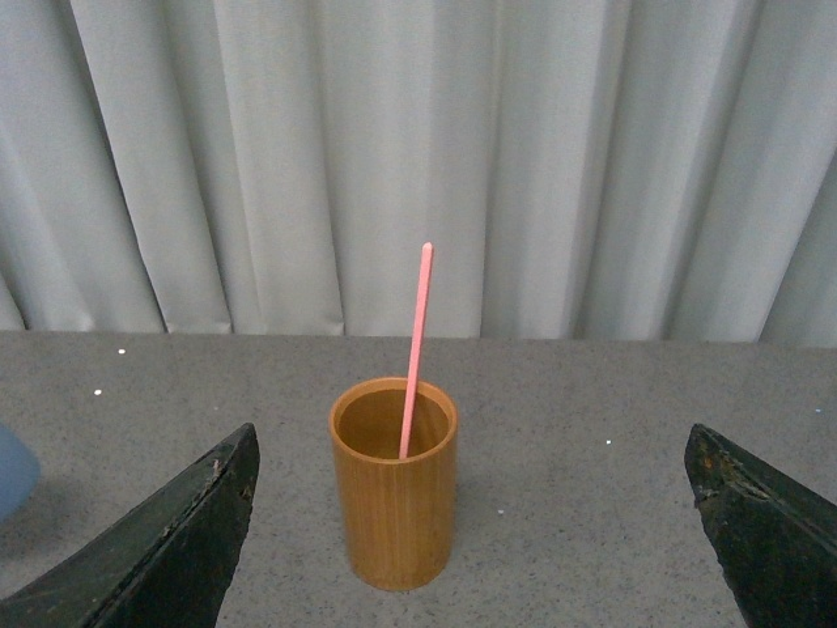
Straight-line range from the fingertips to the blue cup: 42.6 cm.
